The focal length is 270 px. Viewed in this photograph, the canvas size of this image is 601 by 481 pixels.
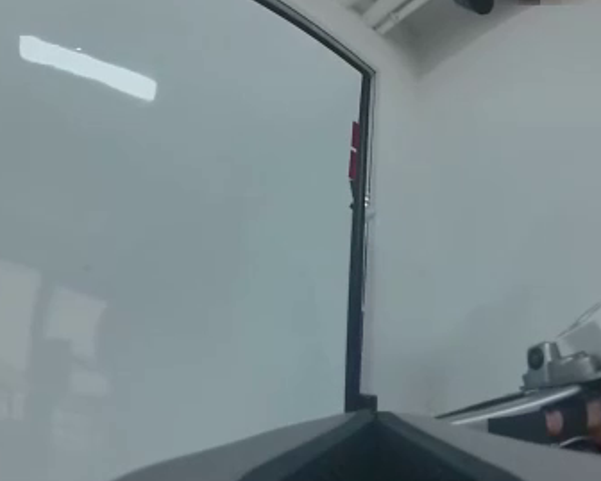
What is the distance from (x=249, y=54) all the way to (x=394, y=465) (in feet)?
1.847

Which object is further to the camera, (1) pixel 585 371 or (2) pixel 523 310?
(2) pixel 523 310

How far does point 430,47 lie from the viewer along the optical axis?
1.346 meters

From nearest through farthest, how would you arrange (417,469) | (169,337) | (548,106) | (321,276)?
(417,469), (169,337), (321,276), (548,106)

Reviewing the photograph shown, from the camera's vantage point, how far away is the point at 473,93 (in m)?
0.962

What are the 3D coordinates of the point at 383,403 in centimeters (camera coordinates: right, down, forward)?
(21.7, 46.1, 65.0)

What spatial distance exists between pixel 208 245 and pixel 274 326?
12.5 cm

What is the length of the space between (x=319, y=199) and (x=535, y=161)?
29.99 inches

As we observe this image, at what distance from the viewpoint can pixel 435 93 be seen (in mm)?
1151

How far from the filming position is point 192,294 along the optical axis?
0.301m

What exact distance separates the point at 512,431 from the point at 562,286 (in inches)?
26.29

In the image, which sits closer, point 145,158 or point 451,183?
point 145,158

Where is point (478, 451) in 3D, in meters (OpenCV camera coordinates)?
(0.048, 0.061, 0.052)

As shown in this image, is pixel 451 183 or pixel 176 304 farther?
pixel 451 183

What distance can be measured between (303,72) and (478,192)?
0.679 metres

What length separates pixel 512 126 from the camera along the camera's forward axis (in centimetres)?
75.8

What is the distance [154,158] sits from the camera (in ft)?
1.066

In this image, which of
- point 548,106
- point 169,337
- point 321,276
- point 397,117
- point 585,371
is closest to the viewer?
point 585,371

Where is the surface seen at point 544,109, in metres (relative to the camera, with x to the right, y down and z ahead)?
(0.809, -0.505, 0.667)

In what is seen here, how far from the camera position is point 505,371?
0.519 meters

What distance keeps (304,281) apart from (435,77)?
1.405 metres

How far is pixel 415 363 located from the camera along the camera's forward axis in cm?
73.8

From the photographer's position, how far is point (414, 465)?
64mm
